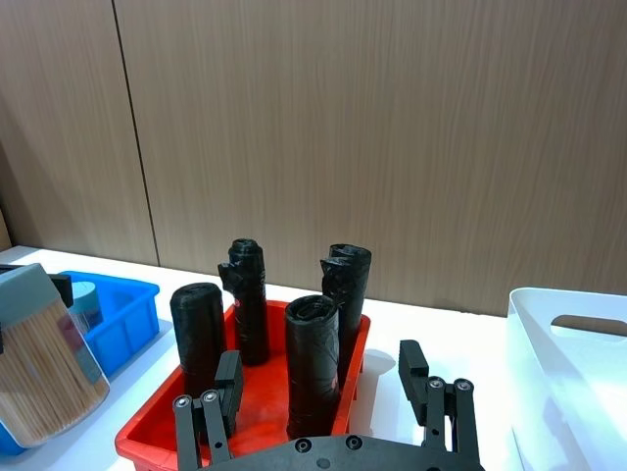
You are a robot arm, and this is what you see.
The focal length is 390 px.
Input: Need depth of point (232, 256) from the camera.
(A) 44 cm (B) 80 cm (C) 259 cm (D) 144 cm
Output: (A)
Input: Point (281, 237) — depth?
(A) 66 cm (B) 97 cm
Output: (A)
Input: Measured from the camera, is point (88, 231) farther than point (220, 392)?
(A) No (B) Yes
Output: (B)
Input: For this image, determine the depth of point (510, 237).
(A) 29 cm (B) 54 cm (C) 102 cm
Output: (B)
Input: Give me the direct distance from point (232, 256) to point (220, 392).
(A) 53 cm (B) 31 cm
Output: (B)
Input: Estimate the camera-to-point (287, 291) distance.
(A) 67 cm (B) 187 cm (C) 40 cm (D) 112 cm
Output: (A)
